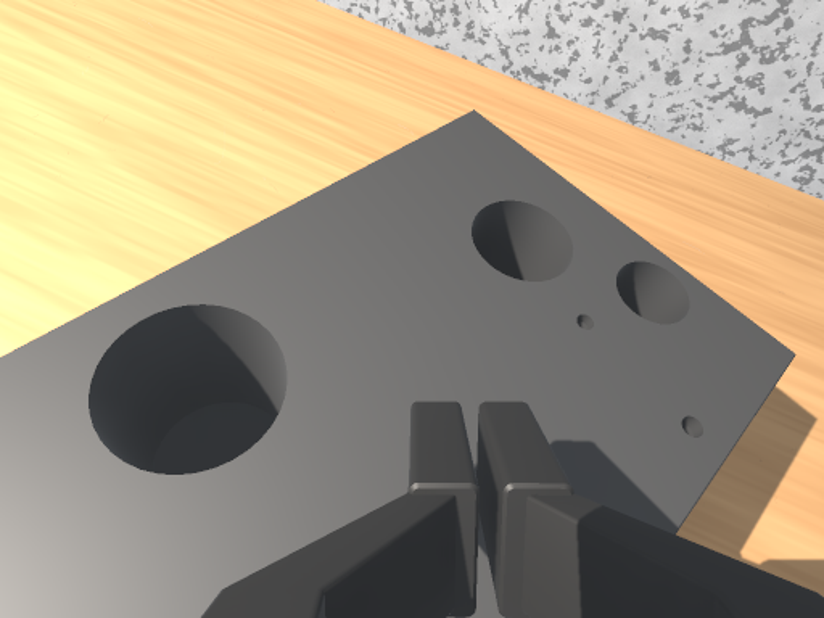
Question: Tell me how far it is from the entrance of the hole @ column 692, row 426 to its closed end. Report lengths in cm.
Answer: 0.4cm.

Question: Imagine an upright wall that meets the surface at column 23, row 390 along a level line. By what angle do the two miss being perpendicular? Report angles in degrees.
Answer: 0 deg.

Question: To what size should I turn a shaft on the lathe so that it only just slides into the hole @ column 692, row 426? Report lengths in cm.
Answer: 0.6cm.

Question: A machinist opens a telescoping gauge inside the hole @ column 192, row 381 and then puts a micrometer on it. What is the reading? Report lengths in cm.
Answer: 4.1cm.

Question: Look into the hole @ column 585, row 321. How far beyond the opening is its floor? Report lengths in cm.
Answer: 0.3cm.

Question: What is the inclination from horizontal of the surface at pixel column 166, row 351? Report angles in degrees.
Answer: 90 deg.

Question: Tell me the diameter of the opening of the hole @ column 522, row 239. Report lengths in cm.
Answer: 3.1cm.

